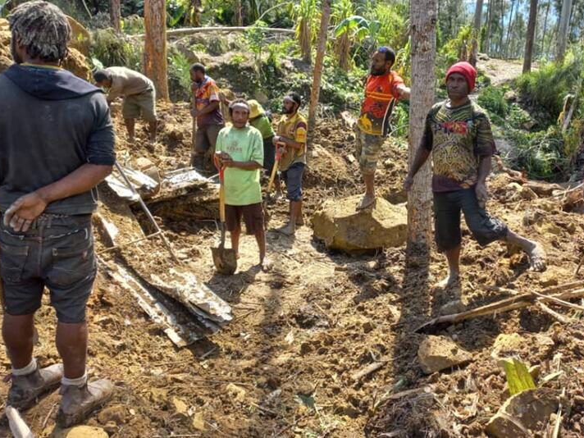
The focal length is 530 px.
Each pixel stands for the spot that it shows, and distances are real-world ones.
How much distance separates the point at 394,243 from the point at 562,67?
48.4 ft

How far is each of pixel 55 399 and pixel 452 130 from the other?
10.6 ft

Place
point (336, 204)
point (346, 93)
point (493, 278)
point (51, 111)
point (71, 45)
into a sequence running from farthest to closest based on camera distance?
point (346, 93), point (71, 45), point (336, 204), point (493, 278), point (51, 111)

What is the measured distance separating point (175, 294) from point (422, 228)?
2604mm

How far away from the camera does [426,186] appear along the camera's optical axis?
5.39 meters

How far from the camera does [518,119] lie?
1610 centimetres

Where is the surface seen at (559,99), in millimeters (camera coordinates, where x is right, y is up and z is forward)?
(8538, 3804, 16771)

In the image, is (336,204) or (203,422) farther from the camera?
(336,204)

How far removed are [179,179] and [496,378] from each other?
189 inches

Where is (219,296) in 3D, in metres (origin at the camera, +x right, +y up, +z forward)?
(-0.71, -0.76, 5.23)

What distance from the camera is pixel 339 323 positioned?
4605mm

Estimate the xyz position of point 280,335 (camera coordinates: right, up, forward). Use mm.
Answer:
(-101, -1000, 4554)

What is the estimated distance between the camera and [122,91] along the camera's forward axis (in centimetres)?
794

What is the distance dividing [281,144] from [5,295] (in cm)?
454

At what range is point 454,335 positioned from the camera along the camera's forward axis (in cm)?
394

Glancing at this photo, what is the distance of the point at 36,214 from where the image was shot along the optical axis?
2.44 metres

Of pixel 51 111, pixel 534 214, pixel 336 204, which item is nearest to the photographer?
pixel 51 111

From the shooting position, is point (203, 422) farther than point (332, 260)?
No

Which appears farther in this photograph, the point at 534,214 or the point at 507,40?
the point at 507,40

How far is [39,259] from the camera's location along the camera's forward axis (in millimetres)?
2532

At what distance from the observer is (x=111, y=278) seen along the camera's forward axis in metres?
4.53

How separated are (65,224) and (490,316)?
9.85 feet

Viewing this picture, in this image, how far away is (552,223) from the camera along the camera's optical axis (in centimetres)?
550
